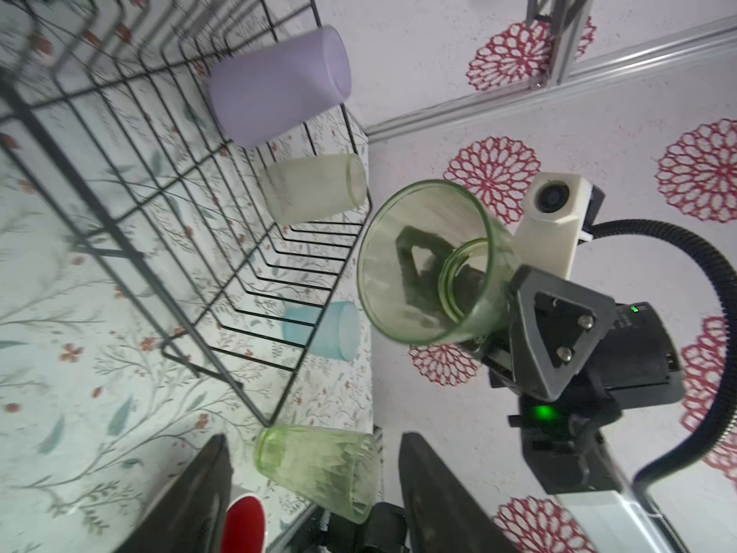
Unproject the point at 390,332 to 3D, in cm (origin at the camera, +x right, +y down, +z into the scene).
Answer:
(1.1, 3.1, 18.5)

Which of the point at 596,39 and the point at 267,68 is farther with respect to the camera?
the point at 596,39

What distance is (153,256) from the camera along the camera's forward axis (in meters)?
0.260

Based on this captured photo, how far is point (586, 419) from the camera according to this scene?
287mm

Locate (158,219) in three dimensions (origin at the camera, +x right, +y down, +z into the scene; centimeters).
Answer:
(-20.0, -5.1, 26.6)

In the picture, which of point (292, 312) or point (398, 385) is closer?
point (292, 312)

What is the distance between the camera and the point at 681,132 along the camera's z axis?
0.661 metres

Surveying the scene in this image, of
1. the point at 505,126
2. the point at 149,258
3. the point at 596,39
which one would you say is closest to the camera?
the point at 149,258

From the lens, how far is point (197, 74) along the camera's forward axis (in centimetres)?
31.2

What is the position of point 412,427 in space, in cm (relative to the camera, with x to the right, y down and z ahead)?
(9.9, 35.2, 80.1)

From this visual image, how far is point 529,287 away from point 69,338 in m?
0.303

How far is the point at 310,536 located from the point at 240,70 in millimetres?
608

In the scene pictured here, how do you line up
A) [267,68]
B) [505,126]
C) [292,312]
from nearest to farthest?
[267,68] → [292,312] → [505,126]

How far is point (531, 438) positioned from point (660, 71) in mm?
737

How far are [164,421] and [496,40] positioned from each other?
2.525ft

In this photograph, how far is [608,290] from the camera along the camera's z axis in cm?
68.5

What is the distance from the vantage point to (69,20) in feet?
0.660

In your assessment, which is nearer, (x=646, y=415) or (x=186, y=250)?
(x=186, y=250)

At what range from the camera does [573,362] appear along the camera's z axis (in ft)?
0.648

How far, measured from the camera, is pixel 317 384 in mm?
530

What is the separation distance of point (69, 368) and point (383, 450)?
2.508 feet

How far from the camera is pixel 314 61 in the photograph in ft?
0.898

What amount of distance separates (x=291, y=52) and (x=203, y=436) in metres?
0.370
